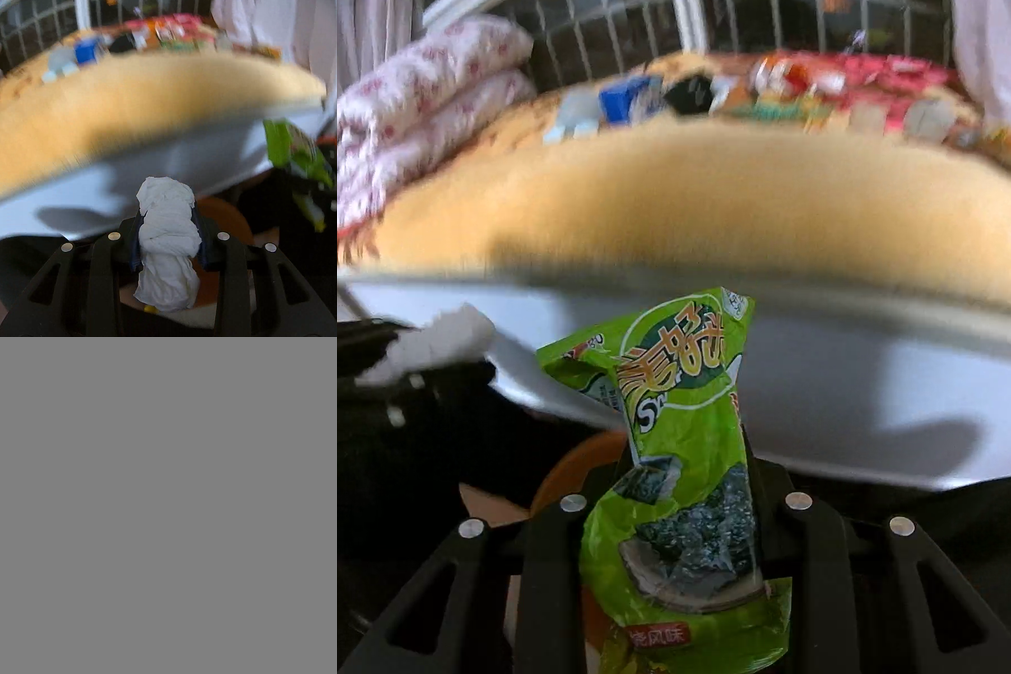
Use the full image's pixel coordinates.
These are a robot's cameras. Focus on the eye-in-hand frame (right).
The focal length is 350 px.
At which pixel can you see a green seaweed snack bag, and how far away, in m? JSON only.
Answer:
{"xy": [680, 415], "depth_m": 0.091}

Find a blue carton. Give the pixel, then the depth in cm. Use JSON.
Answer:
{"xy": [625, 97], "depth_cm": 32.4}

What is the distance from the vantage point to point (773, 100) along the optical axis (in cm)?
24.3

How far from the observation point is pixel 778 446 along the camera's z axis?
16.52 inches

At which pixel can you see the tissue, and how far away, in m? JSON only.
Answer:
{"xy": [432, 341], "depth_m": 0.140}

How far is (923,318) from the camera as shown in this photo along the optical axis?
0.538 feet

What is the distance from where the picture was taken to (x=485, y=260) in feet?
0.766

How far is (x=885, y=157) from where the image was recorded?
15.7 cm

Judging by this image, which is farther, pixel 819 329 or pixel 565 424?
pixel 565 424

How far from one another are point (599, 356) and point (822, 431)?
1.090ft

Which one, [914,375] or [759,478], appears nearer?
[759,478]

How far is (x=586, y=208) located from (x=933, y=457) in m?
0.462

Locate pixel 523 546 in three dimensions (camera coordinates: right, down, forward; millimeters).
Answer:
(-39, 52, 69)

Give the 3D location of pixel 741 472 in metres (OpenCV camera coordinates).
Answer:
(0.017, 0.035, 0.082)

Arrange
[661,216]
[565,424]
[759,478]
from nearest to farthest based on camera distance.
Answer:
[759,478], [661,216], [565,424]

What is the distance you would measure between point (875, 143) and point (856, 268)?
0.371 ft

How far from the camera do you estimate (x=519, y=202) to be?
0.715 feet

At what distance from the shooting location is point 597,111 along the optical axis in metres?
0.348

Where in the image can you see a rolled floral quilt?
[404, 106]

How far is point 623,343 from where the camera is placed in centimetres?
10.3
